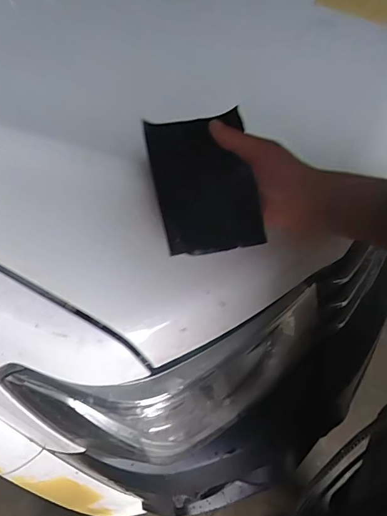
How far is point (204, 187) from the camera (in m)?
0.36
